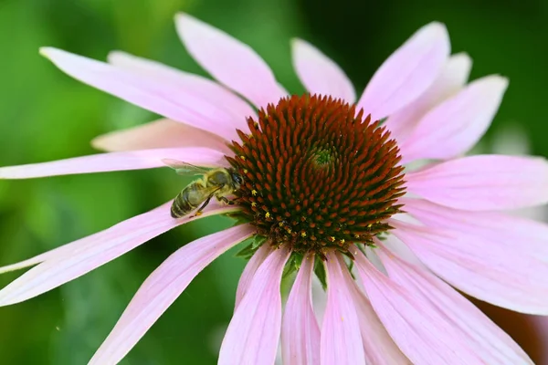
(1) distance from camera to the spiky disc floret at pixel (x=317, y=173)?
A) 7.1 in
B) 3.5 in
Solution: A)
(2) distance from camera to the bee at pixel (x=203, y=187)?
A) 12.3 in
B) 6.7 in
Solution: B)
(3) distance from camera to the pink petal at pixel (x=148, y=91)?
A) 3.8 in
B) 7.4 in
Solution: B)
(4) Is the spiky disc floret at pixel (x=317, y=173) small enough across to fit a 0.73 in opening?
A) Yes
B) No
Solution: B)
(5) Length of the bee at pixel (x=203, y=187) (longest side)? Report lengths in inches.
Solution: 0.5 in
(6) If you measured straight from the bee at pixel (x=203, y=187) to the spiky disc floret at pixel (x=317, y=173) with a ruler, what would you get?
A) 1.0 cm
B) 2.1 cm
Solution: B)
